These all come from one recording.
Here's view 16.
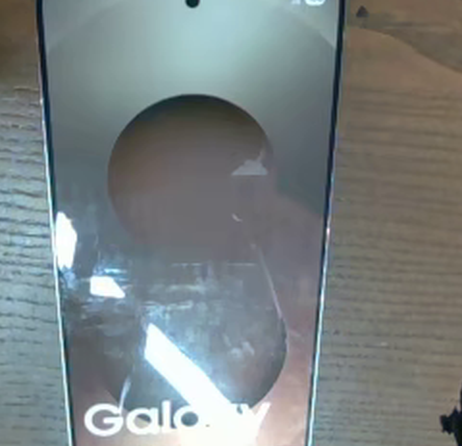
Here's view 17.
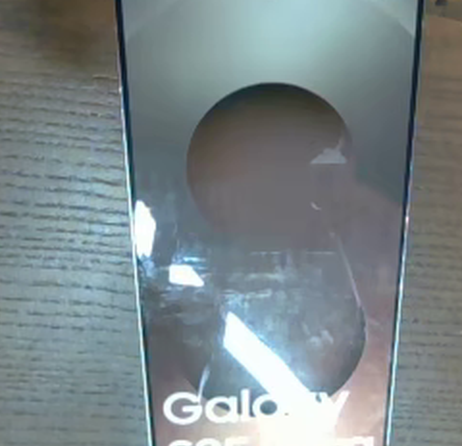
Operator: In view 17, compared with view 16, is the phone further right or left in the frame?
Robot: right
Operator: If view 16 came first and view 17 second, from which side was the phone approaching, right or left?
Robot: left
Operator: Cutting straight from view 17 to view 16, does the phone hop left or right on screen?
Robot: left
